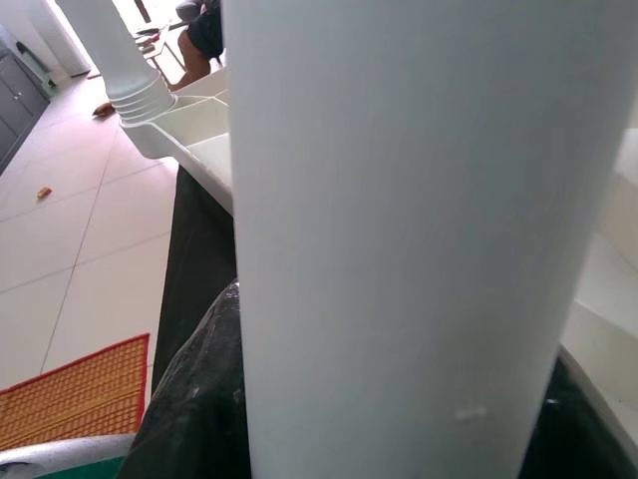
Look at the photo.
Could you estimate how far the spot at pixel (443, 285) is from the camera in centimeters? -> About 5.2 centimetres
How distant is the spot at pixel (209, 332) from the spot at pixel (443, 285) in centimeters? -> About 4.0 centimetres
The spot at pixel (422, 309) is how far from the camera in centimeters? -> About 5.3 centimetres
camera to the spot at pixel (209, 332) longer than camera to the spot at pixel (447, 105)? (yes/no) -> Yes
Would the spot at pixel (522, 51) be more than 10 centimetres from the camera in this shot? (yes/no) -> No
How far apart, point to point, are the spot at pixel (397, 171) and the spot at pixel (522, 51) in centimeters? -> About 1.9 centimetres
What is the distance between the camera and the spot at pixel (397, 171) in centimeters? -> About 4.7 centimetres
